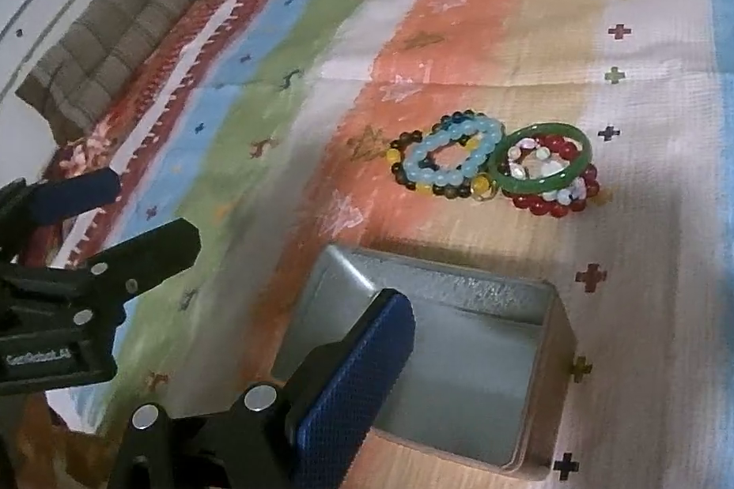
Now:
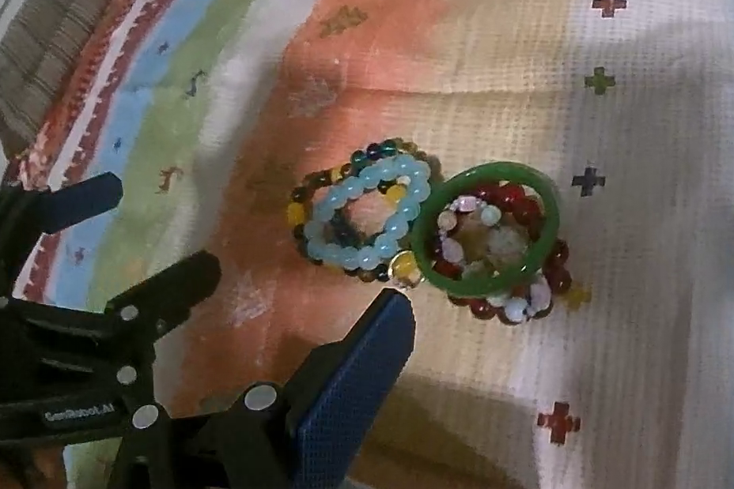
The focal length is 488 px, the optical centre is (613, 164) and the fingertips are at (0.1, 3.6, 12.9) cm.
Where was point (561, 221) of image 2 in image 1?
[592, 153]
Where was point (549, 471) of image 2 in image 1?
[584, 312]
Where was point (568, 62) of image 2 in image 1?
[593, 65]
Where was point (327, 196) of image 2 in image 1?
[417, 146]
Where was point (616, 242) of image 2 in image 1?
[629, 166]
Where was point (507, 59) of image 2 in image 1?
[551, 64]
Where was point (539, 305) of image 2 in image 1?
[579, 195]
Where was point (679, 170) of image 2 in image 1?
[669, 124]
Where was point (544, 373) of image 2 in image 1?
[580, 245]
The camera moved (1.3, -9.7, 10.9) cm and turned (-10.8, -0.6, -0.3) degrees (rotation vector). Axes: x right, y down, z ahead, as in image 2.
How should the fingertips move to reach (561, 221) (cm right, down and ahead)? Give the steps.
Match in image 1: (592, 153)
Lens distortion: small
Corrected for the turn = (592, 153) rotated by (10.8, 0.6, 0.3) degrees = (597, 59)
Shift in y = 59 - 221 = -162 px
Pixels from centre = 59 - 164 = -105 px
Depth = (focal length * move down - pixels from centre * move ahead) / shift = (488 * (-9.7) - (-105) * 10.9) / (-162) = (-4733.6 - (-1144.5)) / (-162) = -3589.1 / (-162) = 22.2 cm
Right of the camera = (x - centre x) * depth / focal length = (561 - 613) * 22.2 / 488 = -2.4 cm
Down from the camera = (y - centre y) * depth / focal length = (221 - 164) * 22.2 / 488 = 2.6 cm
From the fingertips = (right, down, depth) - fingertips = (-2.4, 2.6, 22.2) - (0.1, 3.6, 12.9) = (-2.5, -1.0, 9.3) cm
Would the fingertips close on that exact spot? no
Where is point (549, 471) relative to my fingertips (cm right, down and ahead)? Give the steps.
Match in image 1: (584, 312)
Lens distortion: too large to triangulate
Estimated depth ≈ 17.7 cm
Right of the camera ≈ -2.8 cm
Down from the camera ≈ 13.1 cm
From the fingertips = (right, down, depth) - fingertips = (-2.8, 13.1, 17.7) - (0.1, 3.6, 12.9) = (-2.9, 9.5, 4.8) cm
Would the fingertips close on that exact spot? no
